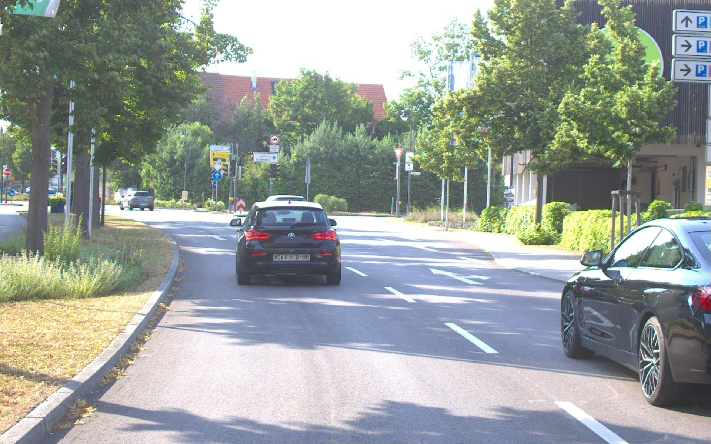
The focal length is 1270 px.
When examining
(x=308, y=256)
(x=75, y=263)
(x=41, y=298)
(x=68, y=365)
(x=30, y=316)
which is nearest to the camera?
(x=68, y=365)

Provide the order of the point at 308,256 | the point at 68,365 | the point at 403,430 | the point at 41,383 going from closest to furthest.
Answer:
the point at 403,430 < the point at 41,383 < the point at 68,365 < the point at 308,256

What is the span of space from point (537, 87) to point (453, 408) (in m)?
31.5

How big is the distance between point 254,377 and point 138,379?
98 centimetres

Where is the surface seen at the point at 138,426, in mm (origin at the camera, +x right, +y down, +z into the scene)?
(-1432, 1388, 8463)

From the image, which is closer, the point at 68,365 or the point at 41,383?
the point at 41,383

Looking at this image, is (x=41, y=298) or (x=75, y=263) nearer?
(x=41, y=298)

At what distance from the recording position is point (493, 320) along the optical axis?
15987 mm

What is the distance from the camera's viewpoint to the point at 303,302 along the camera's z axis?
60.1ft

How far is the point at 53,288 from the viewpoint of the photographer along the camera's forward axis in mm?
17179

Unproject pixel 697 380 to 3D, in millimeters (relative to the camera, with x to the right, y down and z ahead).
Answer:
(2343, 1103, 8640)

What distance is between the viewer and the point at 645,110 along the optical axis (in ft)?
82.2

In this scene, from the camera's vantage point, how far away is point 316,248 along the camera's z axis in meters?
20.9

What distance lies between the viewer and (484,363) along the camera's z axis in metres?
11.9

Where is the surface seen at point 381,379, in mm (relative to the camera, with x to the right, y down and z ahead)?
(238, 1346, 10593)

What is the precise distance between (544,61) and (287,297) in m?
21.8

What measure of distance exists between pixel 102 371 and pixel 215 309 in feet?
22.2

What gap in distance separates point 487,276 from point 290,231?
555cm

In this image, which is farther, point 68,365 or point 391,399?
point 68,365

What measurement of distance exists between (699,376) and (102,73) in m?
13.8

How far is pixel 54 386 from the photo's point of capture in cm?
942

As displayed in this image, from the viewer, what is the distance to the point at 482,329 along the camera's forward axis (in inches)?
583

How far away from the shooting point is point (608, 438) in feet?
26.8
